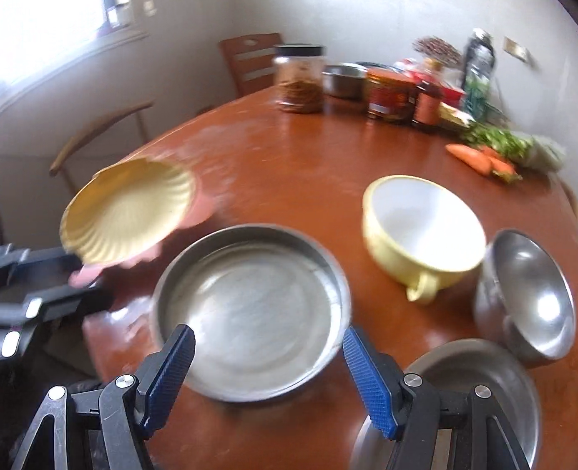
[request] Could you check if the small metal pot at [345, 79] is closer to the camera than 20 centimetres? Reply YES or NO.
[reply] NO
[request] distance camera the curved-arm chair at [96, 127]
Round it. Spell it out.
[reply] seventy centimetres
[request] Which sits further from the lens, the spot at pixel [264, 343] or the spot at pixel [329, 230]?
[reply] the spot at pixel [329, 230]
